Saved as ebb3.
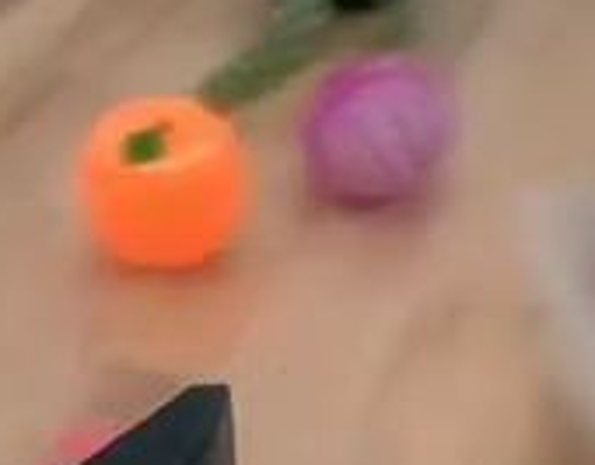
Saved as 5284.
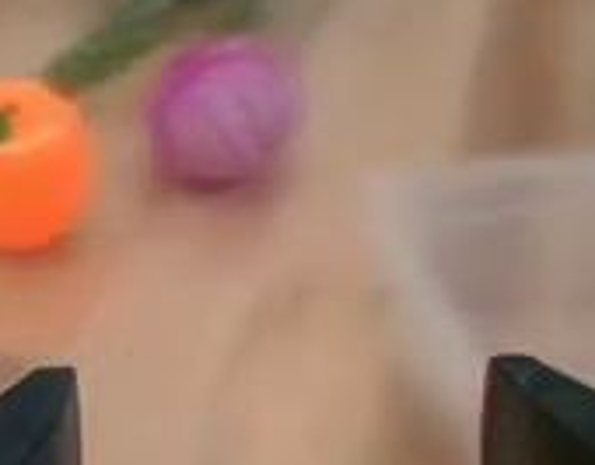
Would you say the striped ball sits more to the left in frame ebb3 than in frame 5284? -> no
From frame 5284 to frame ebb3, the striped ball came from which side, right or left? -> left
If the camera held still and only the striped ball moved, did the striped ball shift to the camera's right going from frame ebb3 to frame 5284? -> no
